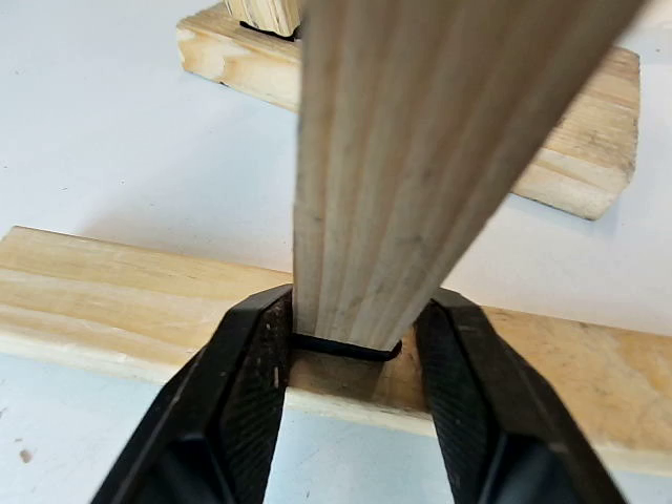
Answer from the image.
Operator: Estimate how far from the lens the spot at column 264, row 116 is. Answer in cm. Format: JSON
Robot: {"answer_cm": 18.6}
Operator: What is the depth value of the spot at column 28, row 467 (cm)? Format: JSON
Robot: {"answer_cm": 9.7}
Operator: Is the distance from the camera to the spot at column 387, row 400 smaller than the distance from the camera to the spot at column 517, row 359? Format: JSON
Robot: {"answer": false}
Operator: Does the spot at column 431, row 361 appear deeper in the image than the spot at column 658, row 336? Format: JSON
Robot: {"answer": false}
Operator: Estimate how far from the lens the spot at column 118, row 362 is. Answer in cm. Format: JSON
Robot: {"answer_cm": 9.4}
